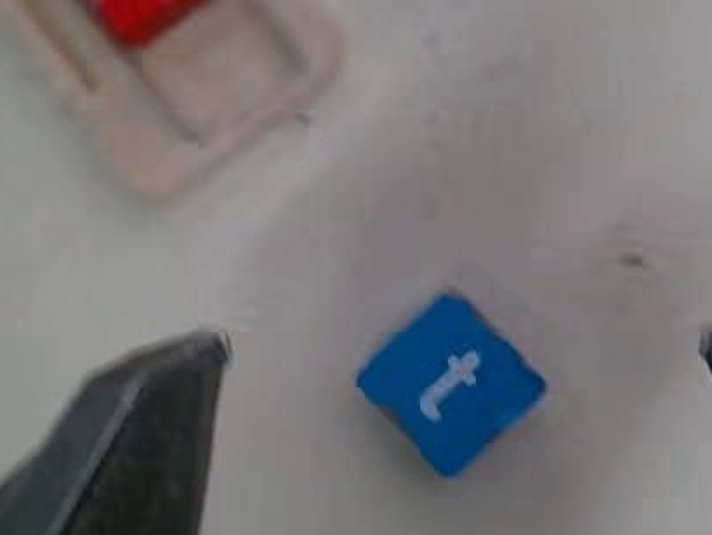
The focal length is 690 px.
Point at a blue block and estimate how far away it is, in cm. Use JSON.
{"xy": [448, 381], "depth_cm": 13.6}
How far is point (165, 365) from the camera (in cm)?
8.1
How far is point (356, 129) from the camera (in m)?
0.17
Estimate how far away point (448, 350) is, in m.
0.14
